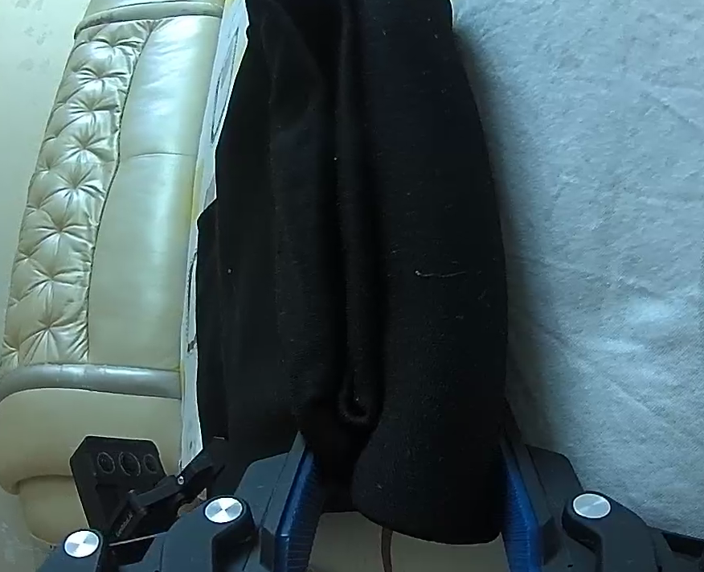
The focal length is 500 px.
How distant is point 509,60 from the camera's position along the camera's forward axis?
107mm

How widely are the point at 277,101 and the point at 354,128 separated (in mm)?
30

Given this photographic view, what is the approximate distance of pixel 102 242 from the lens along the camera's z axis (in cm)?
113.1

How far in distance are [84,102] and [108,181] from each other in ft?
1.062

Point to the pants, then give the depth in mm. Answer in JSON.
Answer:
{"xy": [374, 236], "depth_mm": 94}

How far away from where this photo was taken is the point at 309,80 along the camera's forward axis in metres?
0.108

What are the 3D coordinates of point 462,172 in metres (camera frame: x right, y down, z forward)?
(0.022, -0.023, 0.094)

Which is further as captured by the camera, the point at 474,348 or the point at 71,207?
the point at 71,207

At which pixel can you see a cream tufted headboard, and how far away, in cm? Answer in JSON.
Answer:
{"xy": [101, 236], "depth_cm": 113.6}

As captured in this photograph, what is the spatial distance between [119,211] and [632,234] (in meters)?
1.281

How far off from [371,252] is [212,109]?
1.149 meters

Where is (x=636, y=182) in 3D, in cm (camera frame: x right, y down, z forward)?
(4.8, -1.8, 7.3)

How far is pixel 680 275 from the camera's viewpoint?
64 mm

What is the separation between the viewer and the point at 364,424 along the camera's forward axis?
88 mm

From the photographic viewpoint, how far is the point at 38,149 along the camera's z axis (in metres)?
1.371

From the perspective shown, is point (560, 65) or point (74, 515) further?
point (74, 515)

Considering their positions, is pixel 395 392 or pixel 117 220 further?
pixel 117 220

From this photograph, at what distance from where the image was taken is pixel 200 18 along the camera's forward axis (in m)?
1.376

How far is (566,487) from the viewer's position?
75 millimetres
